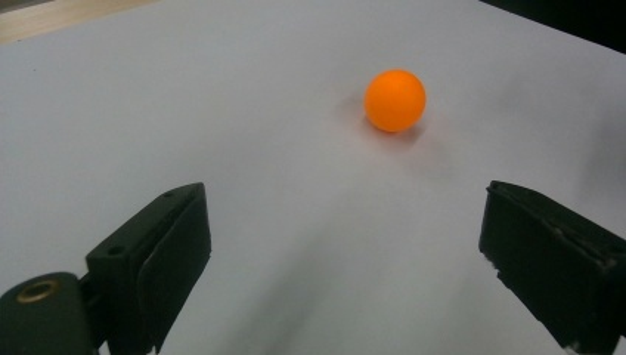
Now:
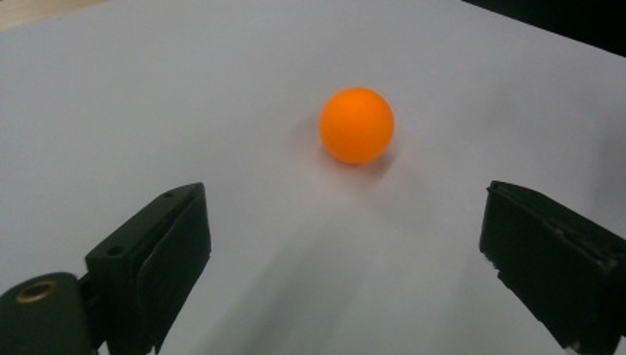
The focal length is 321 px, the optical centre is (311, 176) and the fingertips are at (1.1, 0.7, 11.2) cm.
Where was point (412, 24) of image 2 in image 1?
[438, 21]
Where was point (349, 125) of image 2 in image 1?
[390, 98]
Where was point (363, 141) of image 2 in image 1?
[401, 111]
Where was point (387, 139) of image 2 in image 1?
[420, 113]
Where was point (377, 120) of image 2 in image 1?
[412, 97]
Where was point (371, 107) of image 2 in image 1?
[408, 86]
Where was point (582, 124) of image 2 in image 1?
[584, 112]
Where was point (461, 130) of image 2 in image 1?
[480, 112]
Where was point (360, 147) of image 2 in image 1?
[398, 116]
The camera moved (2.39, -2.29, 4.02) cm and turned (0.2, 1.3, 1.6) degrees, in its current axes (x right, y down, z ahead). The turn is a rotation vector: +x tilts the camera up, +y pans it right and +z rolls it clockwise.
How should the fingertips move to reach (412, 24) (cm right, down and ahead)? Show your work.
Match in image 1: (438, 21)
Lens distortion: small, but the shift is too small to rely on once the turn is undone
Estimated depth ≈ 29.6 cm
Right of the camera ≈ 9.4 cm
Down from the camera ≈ -14.2 cm
Offset = (right, down, depth) − fingertips = (9.4, -14.2, 29.6) − (1.1, 0.7, 11.2) = (8.3, -14.9, 18.4) cm
If I closed now, would that point be between the fingertips? no
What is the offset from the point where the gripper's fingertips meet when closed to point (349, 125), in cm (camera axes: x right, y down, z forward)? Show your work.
Match in image 1: (390, 98)
Lens distortion: small
Corrected for the turn = (390, 98) rotated by (-0.2, -1.3, -1.6) degrees = (380, 98)
Shift in x = 380 − 349 = 31 px
Pixels from centre = 380 − 311 = 69 px
Depth = (focal length × move right − pixels from centre × move ahead) / shift = (321 × 2.39 − 69 × 4.02) / 31 = (767.19 − 277.38) / 31 = 489.81 / 31 = 15.8 cm
Right of the camera = (x − centre x) × depth / focal length = (349 − 311) × 15.8 / 321 = 1.9 cm
Down from the camera = (y − centre y) × depth / focal length = (125 − 176) × 15.8 / 321 = -2.5 cm
Offset = (right, down, depth) − fingertips = (1.9, -2.5, 15.8) − (1.1, 0.7, 11.2) = (0.8, -3.2, 4.6) cm
If I closed now, would that point be between the fingertips? no
